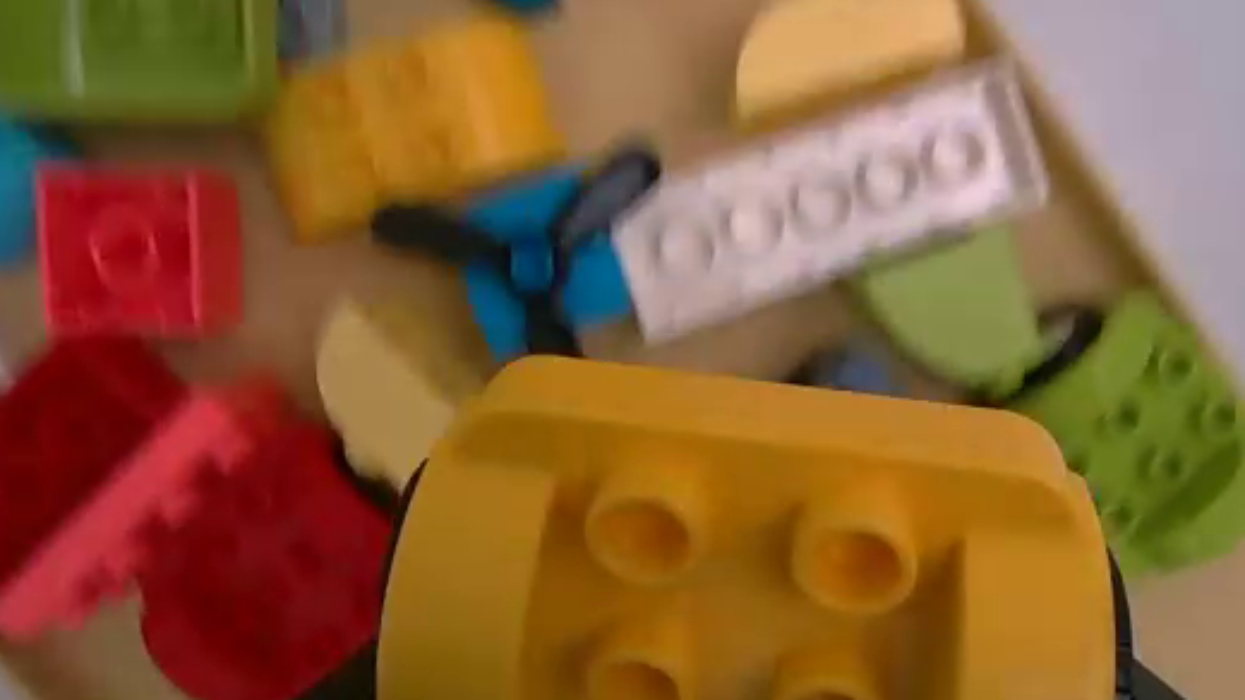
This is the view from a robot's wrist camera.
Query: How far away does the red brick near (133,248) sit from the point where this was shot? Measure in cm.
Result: 19.1
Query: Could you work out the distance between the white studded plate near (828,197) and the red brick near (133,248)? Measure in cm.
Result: 14.6
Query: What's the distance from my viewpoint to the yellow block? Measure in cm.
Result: 7.2
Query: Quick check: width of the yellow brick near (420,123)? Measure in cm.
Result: 3.4
